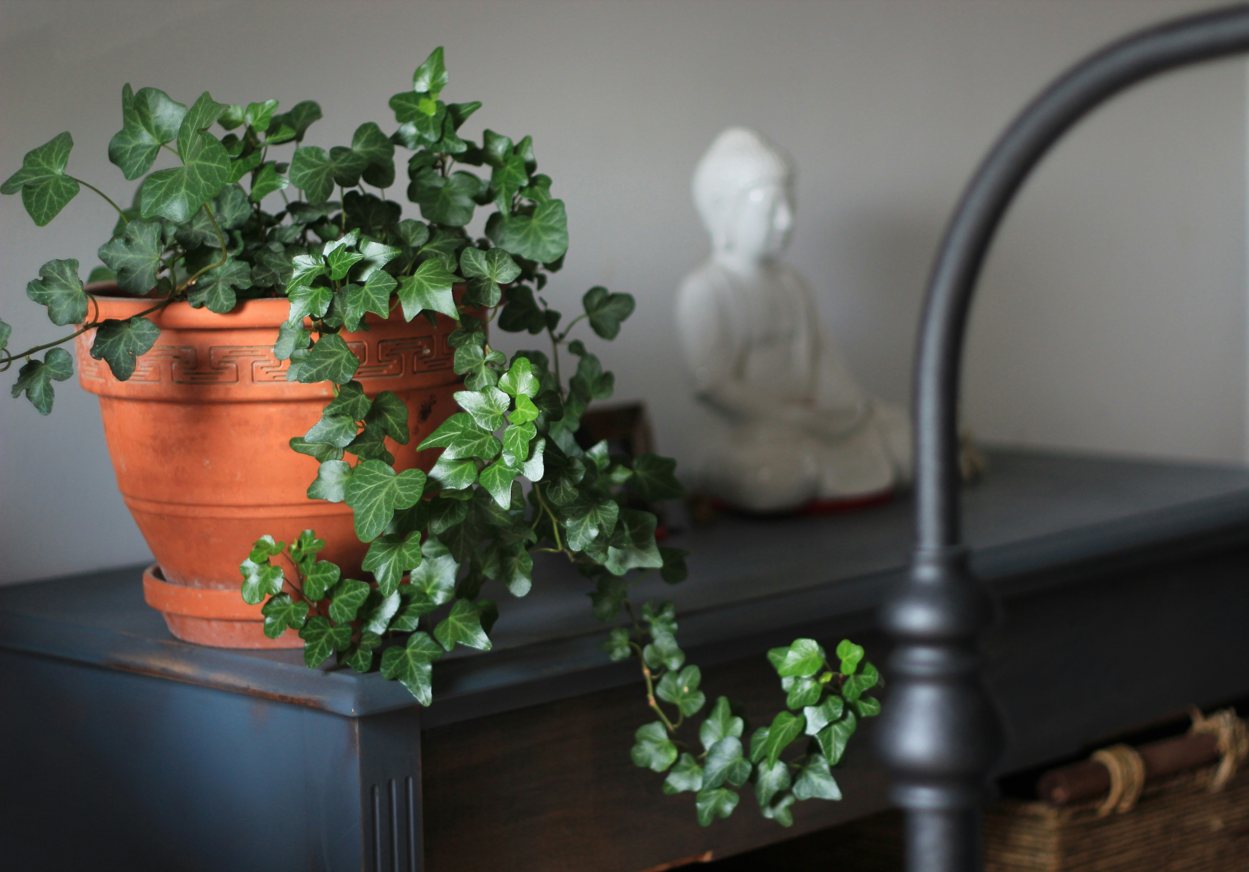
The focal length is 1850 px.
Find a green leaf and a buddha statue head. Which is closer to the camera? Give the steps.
Green leaf: at (194, 169), depth ≈ 74.4 cm
Buddha statue head: at (744, 197), depth ≈ 110.6 cm
Depths: 74.4 < 110.6
Closer to the camera: green leaf
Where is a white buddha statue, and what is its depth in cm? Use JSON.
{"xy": [774, 352], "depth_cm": 115.6}
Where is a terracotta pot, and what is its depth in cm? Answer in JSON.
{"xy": [241, 446], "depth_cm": 78.6}
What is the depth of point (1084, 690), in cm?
104.0
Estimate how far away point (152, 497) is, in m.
0.81
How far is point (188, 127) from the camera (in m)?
0.74
